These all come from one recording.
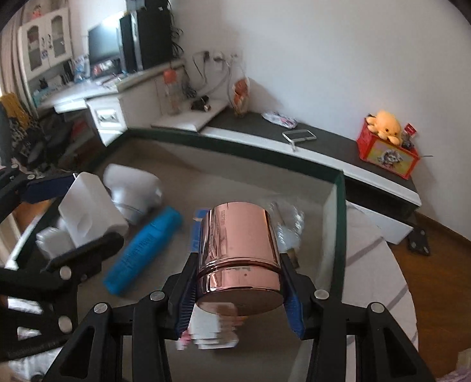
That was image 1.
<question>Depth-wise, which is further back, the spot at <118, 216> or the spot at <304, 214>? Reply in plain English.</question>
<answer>I think the spot at <304, 214>.</answer>
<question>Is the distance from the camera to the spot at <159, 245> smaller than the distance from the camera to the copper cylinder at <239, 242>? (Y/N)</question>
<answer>N.</answer>
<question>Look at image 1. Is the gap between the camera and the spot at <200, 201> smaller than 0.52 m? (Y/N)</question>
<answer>Y.</answer>
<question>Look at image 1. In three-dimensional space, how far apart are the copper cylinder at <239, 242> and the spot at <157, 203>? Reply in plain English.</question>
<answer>The distance is about 0.130 m.</answer>
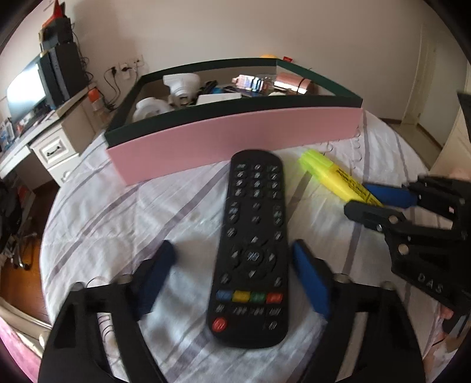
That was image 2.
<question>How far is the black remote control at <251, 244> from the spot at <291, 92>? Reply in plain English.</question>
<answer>approx 0.227 m</answer>
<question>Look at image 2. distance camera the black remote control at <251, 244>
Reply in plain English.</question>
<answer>Around 0.101 m.</answer>
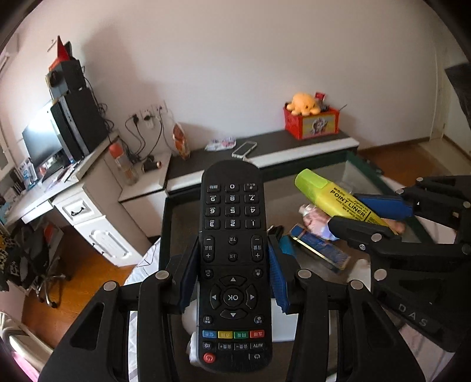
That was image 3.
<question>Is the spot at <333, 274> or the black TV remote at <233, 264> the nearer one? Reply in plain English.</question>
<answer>The black TV remote at <233, 264>, by the look of it.</answer>
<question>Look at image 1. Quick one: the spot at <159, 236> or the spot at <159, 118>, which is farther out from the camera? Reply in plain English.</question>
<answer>Looks like the spot at <159, 118>.</answer>
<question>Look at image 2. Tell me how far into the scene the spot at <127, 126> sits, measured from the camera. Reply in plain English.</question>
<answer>The depth is 0.117 m.</answer>
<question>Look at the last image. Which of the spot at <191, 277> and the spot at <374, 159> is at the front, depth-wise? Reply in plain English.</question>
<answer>That would be the spot at <191, 277>.</answer>
